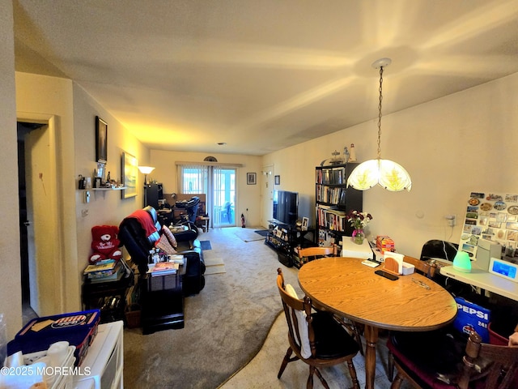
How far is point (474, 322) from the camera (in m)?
1.54
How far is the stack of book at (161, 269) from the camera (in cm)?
210.9
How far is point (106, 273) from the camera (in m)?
2.13
